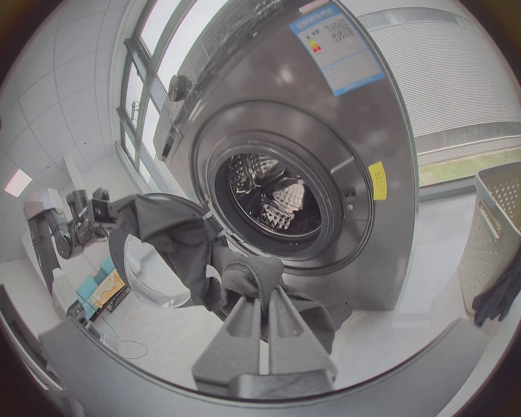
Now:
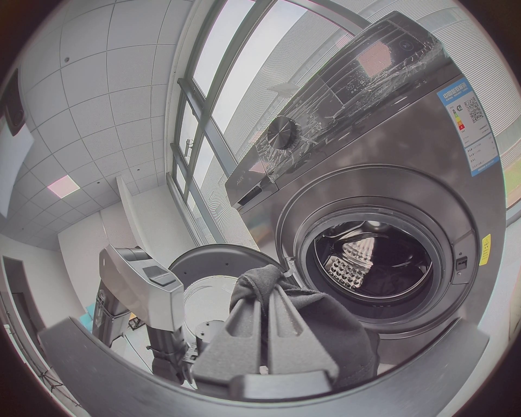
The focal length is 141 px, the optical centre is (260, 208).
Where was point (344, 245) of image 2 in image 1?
[274, 193]
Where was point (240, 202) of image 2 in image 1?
[163, 154]
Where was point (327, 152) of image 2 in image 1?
[205, 99]
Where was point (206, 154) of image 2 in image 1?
[152, 115]
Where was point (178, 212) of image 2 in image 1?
[131, 181]
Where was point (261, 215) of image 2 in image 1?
[179, 163]
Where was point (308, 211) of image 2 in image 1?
[206, 153]
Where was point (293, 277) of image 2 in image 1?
[214, 218]
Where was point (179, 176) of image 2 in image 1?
[127, 143]
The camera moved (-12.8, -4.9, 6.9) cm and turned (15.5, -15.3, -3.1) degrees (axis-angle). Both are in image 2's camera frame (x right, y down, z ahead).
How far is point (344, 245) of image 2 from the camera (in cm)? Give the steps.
In image 1: (274, 193)
Lens distortion: too large to triangulate
Depth by eye ≈ 55.0 cm
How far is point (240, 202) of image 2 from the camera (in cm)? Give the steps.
In image 1: (163, 154)
Lens distortion: too large to triangulate
Depth by eye ≈ 41.5 cm
